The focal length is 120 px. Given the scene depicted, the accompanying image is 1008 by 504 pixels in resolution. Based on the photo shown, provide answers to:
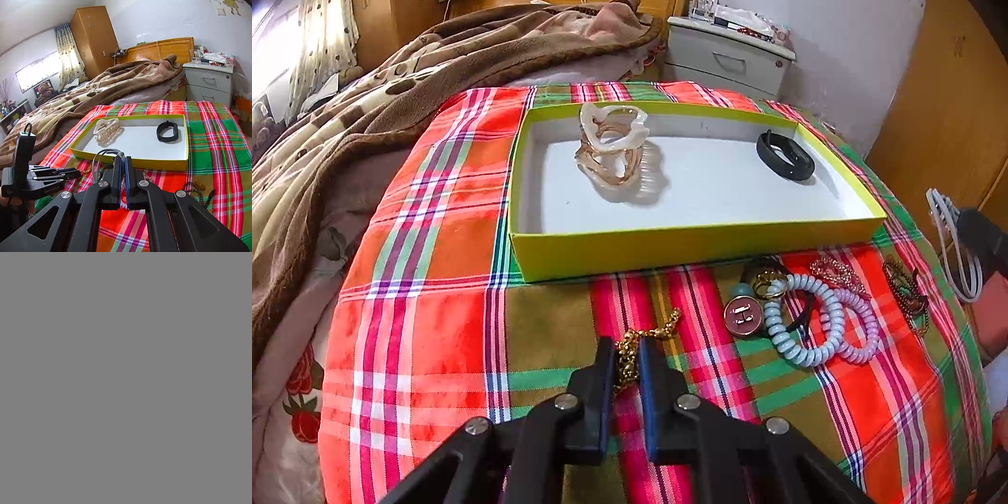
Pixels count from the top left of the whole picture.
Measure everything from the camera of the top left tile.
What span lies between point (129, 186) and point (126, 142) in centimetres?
22.5

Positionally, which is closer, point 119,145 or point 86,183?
point 86,183

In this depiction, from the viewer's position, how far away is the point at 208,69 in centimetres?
61.1

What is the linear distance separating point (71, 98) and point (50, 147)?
698mm

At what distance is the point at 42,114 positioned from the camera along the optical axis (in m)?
1.023

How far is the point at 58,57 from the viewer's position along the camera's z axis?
2.024 m

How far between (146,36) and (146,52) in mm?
292

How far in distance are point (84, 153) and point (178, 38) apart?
1.400 metres

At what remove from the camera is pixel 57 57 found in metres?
2.001

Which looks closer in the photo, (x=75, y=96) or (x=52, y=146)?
(x=52, y=146)

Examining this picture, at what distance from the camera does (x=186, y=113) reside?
34.1 centimetres

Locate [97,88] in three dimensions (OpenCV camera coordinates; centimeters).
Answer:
(-27.7, -36.6, 109.8)

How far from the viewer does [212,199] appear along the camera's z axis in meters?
0.127

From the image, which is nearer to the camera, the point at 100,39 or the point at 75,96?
the point at 75,96

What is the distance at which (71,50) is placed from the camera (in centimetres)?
204.3

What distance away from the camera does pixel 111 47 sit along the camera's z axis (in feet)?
6.083

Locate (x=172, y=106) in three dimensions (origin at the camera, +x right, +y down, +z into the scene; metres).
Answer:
(0.157, -0.065, 0.383)
